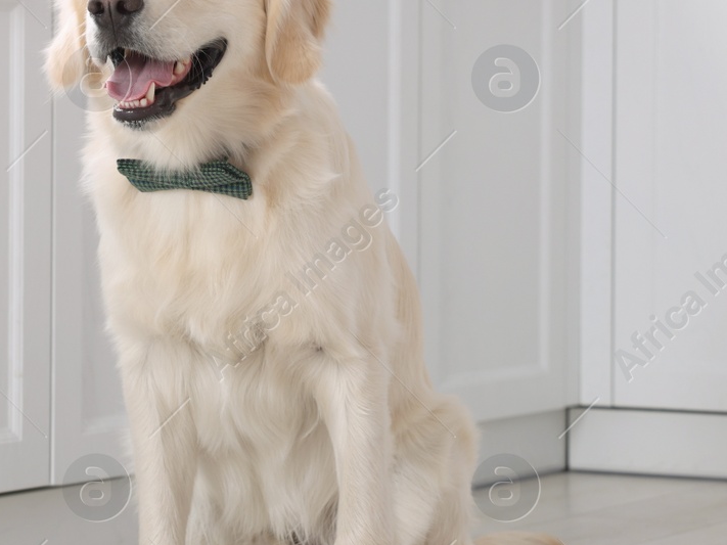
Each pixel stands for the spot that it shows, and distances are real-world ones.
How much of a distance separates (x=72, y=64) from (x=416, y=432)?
0.65 meters

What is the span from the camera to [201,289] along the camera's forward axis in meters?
2.01

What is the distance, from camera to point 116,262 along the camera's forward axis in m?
2.09

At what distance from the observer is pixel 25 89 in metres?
2.58

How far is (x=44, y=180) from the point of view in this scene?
2.61m

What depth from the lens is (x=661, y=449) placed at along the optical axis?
3.62m

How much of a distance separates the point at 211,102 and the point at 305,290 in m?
0.25

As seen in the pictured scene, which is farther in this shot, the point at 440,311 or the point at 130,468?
the point at 440,311

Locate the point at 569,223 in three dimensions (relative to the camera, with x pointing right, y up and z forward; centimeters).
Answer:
(44, 10, 366)

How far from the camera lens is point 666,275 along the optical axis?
3590 mm

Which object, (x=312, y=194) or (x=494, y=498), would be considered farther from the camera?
(x=494, y=498)

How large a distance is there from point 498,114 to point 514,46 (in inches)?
5.7

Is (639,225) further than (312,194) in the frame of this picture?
Yes

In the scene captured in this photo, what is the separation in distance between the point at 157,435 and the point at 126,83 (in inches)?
17.1

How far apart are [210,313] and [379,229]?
27 cm

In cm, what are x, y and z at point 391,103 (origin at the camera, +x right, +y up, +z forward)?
(5, 32, 322)

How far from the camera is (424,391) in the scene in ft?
7.53

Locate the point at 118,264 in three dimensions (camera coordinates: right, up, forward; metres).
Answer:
(-0.30, 0.01, 2.08)

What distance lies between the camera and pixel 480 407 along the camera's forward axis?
11.2 feet

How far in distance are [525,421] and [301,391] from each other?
5.14ft

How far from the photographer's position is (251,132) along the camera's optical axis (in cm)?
206
